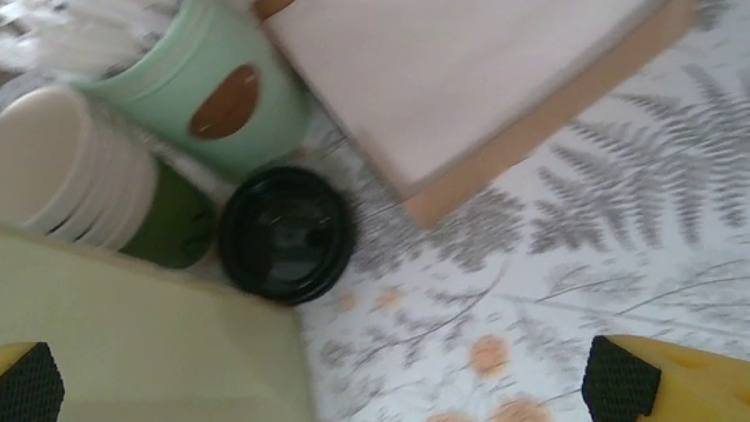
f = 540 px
Question for the scene: gripper goes 50 cm ahead in its facing direction — is the stacked cream paper cups at pixel (46, 160) still beyond it? Yes or no?
No
Could you tell me how far to the left or right the stacked cream paper cups at pixel (46, 160) is from the fingers?
14.6 cm left
